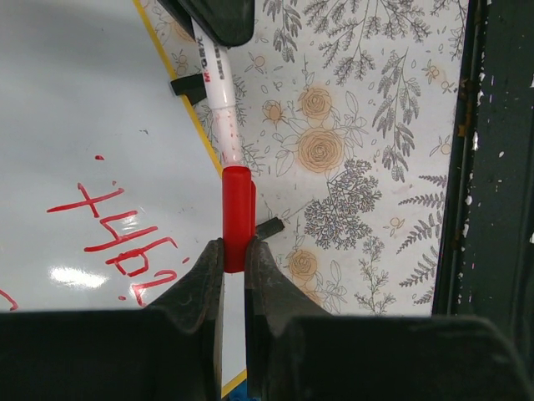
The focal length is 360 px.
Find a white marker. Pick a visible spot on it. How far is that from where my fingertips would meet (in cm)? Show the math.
Where the fingertips would meet: at (239, 249), depth ≈ 14.9 cm
White marker: at (213, 53), depth ≈ 12.1 cm
Ahead = object depth − fingertip depth = 12.1 − 14.9 = -2.8 cm
Right of the fingertips ≈ -0.9 cm
Down from the fingertips ≈ -7.0 cm
Total distance = √(ahead² + right² + down²) = √((-2.8)² + (-0.9)² + (-7.0)²) = 7.6 cm
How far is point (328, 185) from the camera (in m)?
0.323
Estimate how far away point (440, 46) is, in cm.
29.1
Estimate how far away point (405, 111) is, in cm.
30.2
